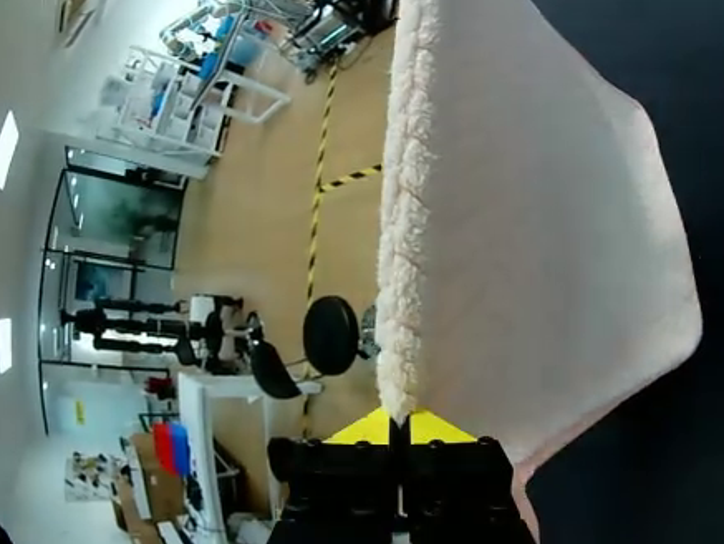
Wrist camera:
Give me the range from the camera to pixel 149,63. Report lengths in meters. Maybe 2.629 meters.
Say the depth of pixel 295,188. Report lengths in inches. Pixel 295,188 sits about 86.3 inches away.
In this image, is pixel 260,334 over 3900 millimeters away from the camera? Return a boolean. false
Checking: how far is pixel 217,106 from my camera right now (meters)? 2.685 meters.
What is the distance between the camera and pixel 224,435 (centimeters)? Somewhere near 246.8 centimeters.
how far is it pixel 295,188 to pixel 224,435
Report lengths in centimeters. My estimate is 199.0 centimeters.
